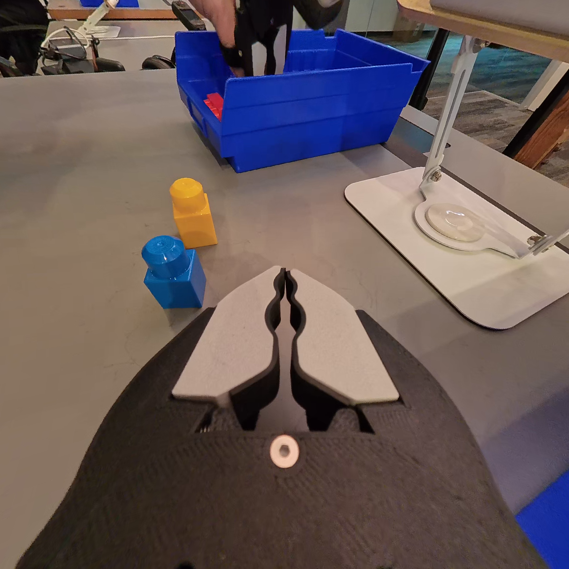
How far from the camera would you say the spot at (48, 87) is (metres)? Roughly 0.450 m.
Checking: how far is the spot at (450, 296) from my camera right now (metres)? Roughly 0.215 m.
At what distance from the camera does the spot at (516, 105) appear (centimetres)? Roughly 289.1 cm.
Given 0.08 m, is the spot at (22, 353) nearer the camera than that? No.
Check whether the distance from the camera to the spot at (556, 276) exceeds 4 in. Yes.
